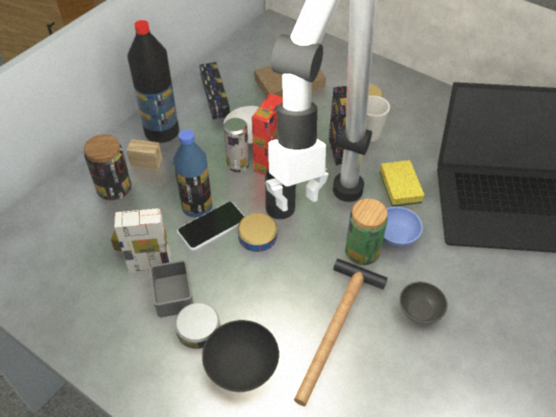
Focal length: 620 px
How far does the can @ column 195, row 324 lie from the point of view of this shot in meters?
1.18 metres.
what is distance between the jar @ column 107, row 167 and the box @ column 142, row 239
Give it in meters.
0.21 metres.
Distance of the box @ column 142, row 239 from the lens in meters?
1.21 metres.
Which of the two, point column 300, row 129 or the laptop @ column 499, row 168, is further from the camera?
The laptop @ column 499, row 168.
